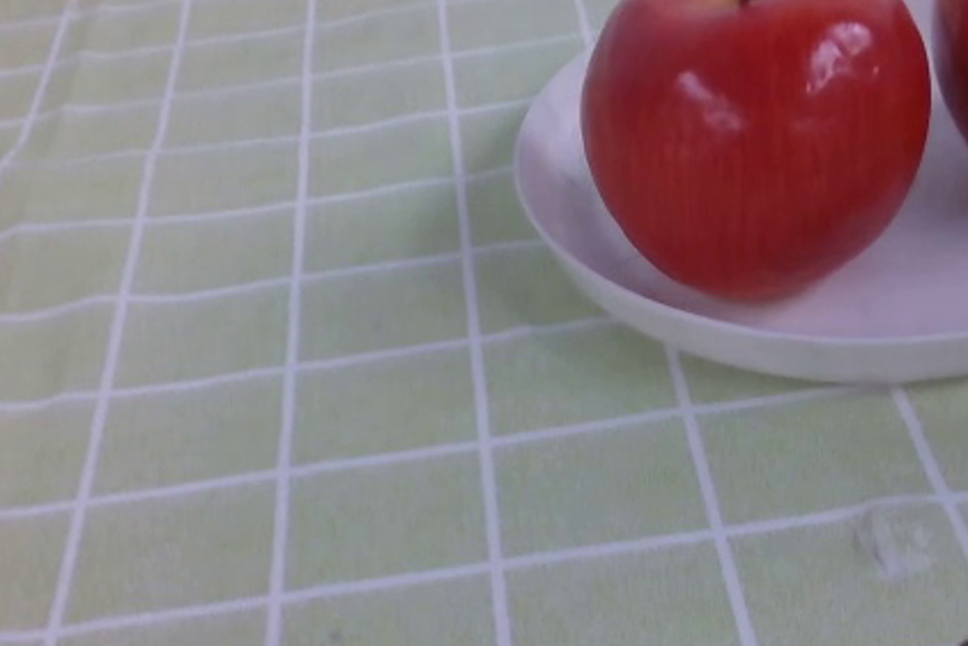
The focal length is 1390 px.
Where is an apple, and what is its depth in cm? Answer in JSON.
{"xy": [757, 77], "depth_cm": 29.6}
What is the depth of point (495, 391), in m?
0.342
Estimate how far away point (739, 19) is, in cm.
30.0
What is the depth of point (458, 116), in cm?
44.3
